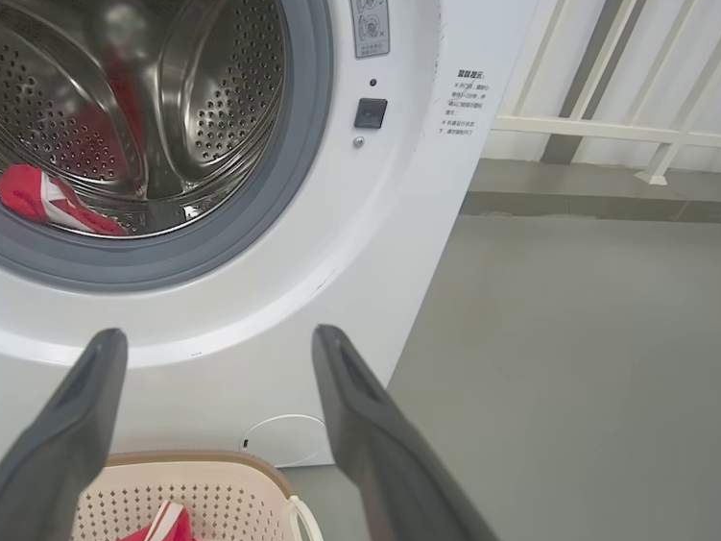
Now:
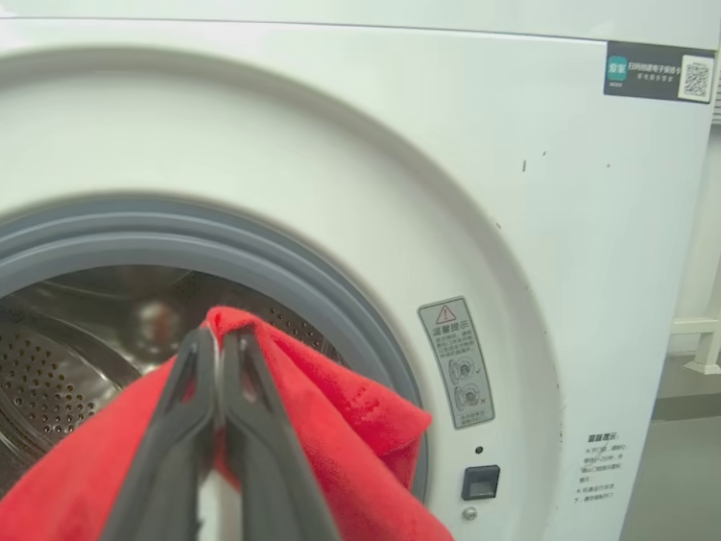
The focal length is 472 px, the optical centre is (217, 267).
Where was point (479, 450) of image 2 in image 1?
[373, 82]
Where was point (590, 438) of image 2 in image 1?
[460, 73]
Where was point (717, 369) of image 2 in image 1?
[662, 181]
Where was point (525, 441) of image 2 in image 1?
[410, 75]
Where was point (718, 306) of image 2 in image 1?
[686, 116]
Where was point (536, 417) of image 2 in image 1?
[420, 52]
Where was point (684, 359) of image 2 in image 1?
[636, 170]
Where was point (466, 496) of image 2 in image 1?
[357, 124]
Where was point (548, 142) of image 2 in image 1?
out of view
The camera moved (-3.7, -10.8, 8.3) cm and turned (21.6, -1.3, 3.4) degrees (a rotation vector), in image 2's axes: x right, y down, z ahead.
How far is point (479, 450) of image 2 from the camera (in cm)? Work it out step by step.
In image 1: (373, 82)
Lens distortion: small
Without the rotation = (373, 82) rotated by (-21.6, 1.3, -3.4) degrees = (368, 259)
Disparity in y = 259 - 450 = -191 px
Pixels from centre = 259 - 267 = -8 px
Depth = (focal length * move down - pixels from centre * move ahead) / disparity = (472 * (-10.8) - (-8) * 8.3) / (-191) = (-5097.6 - (-66.4)) / (-191) = -5031.2 / (-191) = 26.3 cm
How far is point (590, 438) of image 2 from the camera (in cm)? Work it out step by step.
In image 1: (460, 73)
Lens distortion: too large to triangulate
Depth by eye ~ 24.9 cm
